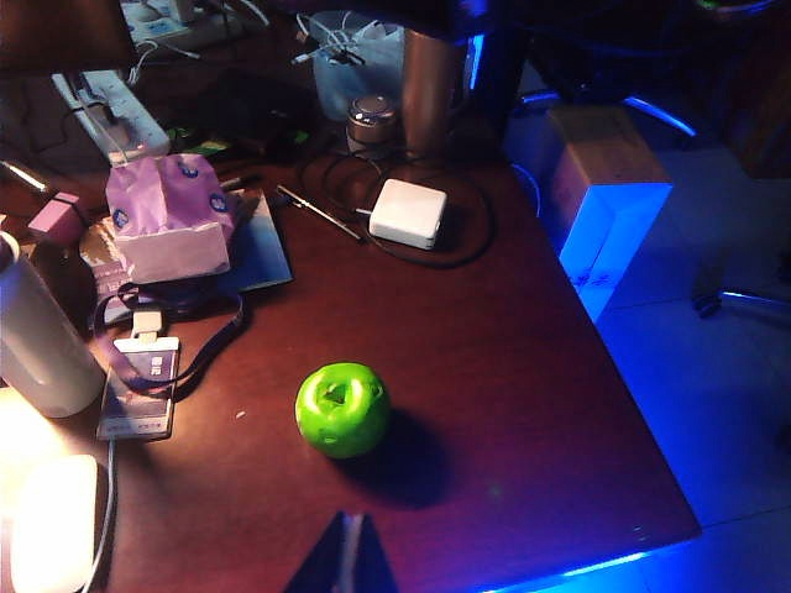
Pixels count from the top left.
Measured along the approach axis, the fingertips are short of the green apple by 0.30 m.
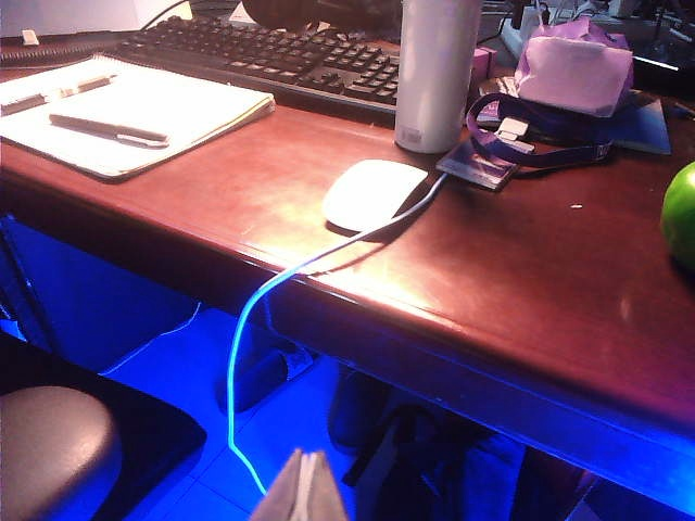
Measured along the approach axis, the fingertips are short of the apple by 0.24 m.
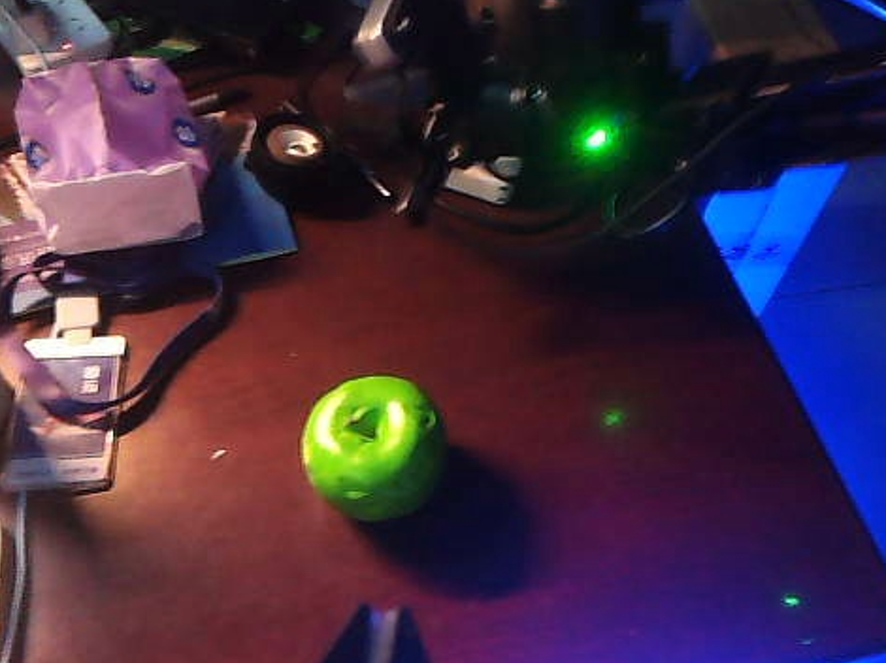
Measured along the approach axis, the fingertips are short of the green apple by 0.31 m.
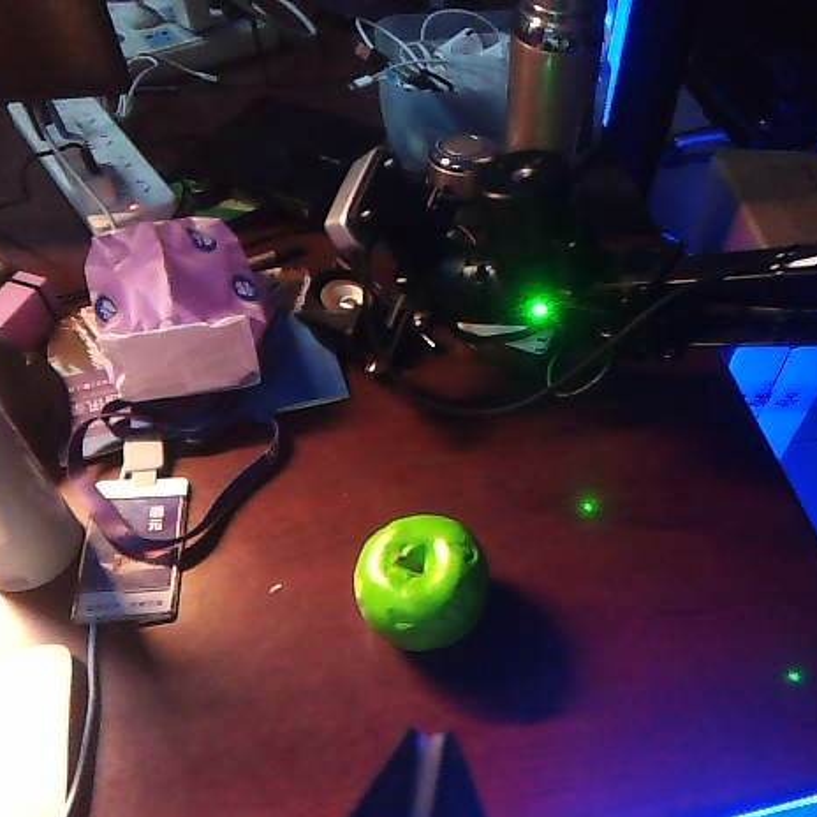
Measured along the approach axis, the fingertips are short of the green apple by 0.31 m.
